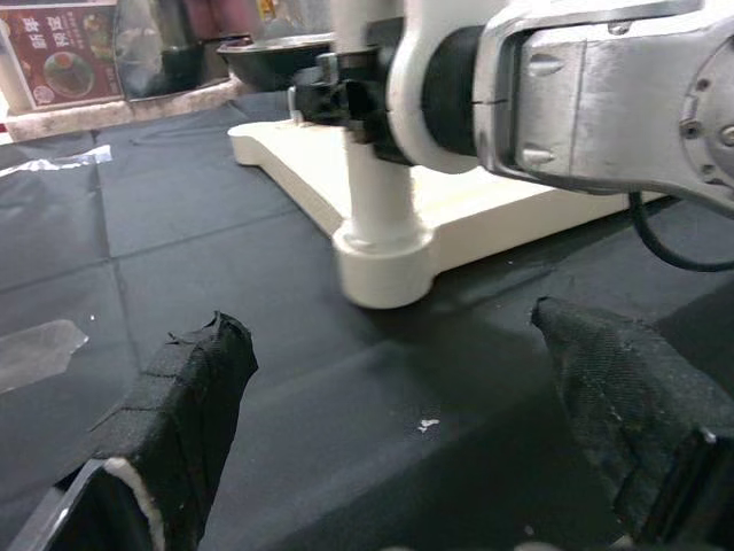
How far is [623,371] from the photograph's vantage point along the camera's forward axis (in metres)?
0.074

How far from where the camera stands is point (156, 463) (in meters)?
0.064

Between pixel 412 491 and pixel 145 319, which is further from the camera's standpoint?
pixel 145 319

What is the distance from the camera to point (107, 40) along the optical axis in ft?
3.245

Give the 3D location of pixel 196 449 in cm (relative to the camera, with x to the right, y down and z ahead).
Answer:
(-2.8, 2.8, 7.6)

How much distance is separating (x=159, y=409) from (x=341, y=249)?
19.7cm

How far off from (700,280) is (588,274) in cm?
5.8

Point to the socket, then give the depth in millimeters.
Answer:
[385, 257], 248 millimeters

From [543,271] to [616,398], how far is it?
0.222 meters

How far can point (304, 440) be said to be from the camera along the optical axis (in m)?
0.193

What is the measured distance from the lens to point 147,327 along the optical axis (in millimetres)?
273

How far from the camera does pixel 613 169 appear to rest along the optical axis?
136mm

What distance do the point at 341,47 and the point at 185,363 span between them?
0.181 metres

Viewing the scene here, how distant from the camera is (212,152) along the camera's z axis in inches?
22.94

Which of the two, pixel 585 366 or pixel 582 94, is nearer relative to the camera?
pixel 585 366

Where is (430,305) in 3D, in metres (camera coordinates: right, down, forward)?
(0.035, 0.017, 0.266)

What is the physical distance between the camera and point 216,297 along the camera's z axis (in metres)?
0.294

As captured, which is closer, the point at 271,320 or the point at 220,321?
the point at 220,321
